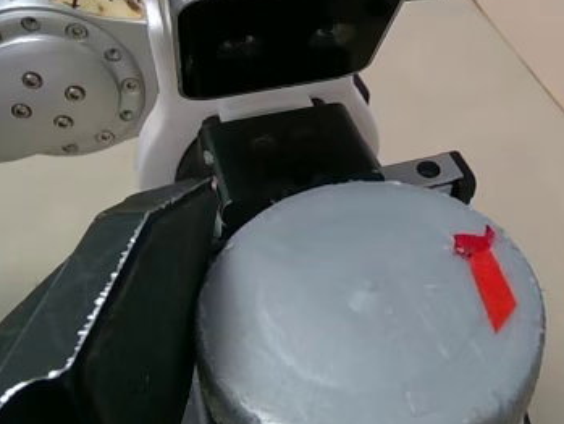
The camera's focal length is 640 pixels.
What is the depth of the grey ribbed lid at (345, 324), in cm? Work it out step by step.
True size ≈ 4.5 cm
Opposite edges: (202, 292), (537, 368)
Apparent size = √((537 − 202)² + (368 − 292)²) = 344 px
Distance from the camera = focal length × true size / apparent size = 640 × 4.5 / 344 = 8.4 cm
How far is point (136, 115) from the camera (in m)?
0.203
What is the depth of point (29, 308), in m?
0.062
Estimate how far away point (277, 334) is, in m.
0.080
